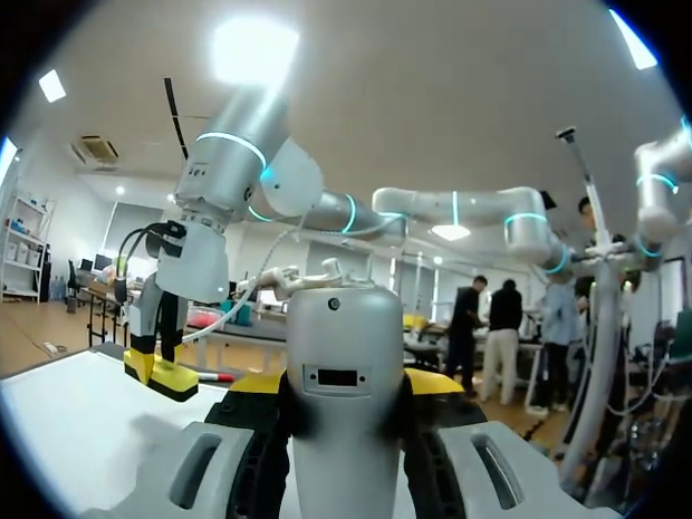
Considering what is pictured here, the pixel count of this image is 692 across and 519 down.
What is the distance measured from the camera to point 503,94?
4.080 feet

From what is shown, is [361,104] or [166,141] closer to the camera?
[361,104]

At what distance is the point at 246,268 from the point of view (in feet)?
14.550

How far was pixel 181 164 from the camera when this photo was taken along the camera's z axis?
2.678 m

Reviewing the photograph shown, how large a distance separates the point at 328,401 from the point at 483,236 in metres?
4.678

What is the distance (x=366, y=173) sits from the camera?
2.880m

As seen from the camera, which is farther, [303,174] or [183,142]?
[183,142]

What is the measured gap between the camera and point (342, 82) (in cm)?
153.3

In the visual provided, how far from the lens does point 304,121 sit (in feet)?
6.685

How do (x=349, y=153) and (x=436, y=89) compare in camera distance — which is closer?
(x=436, y=89)

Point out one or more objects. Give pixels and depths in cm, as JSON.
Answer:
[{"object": "probe", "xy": [345, 407], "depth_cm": 7.2}]

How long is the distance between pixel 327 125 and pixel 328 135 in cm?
15.9

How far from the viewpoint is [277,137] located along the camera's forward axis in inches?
10.25

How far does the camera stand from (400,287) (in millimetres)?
4855

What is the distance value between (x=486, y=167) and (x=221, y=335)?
2.986 m

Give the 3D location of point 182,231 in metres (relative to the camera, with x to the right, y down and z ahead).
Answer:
(-0.159, -0.029, 0.190)

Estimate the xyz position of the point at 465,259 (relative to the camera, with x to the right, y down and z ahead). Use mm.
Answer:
(2614, -19, 4703)

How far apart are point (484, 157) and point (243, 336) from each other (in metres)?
2.770
